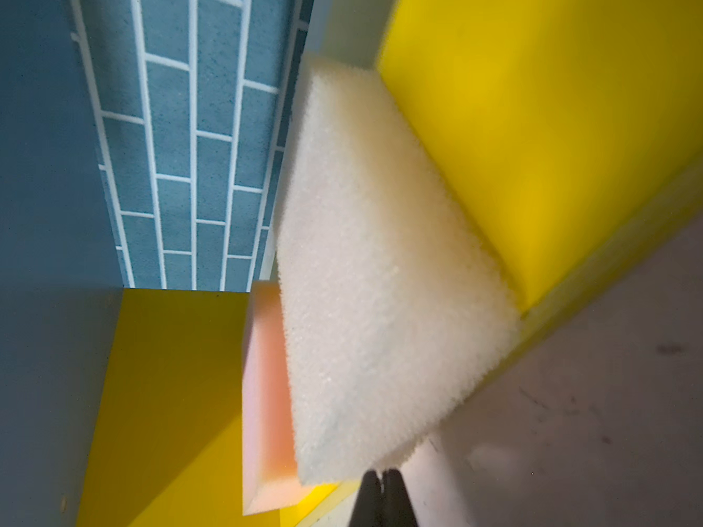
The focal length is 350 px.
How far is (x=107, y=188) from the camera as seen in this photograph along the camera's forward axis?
43.4 cm

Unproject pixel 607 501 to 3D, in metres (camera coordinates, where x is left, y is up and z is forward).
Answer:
(-0.044, -0.038, 0.055)

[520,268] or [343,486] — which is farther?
[343,486]

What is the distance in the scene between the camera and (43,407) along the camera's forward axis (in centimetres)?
17.7

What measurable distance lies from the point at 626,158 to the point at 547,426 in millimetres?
49

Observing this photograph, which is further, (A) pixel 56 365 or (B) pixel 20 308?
(A) pixel 56 365

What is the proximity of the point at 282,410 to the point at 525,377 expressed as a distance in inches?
4.66

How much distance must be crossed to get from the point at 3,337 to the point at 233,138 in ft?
1.014

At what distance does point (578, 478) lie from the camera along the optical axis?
0.060 metres

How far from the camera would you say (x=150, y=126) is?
38.9cm

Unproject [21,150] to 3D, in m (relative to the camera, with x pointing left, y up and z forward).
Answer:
(0.144, 0.046, 0.171)

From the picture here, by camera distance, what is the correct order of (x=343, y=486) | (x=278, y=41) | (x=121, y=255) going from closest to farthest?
(x=343, y=486)
(x=278, y=41)
(x=121, y=255)

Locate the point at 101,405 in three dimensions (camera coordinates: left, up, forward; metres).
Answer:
(0.177, -0.095, 0.262)

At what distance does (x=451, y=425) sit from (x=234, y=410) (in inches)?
9.10

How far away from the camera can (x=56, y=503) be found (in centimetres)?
18.9

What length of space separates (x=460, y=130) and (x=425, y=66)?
27mm

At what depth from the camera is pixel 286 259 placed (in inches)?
5.08

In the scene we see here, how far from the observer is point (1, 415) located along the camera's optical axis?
14.3 cm

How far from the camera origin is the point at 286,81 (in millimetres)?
378

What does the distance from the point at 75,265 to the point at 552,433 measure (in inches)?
10.03

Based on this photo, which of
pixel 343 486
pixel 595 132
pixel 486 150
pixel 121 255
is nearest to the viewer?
pixel 595 132

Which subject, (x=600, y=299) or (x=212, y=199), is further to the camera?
(x=212, y=199)

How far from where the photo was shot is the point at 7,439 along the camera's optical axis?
0.146m
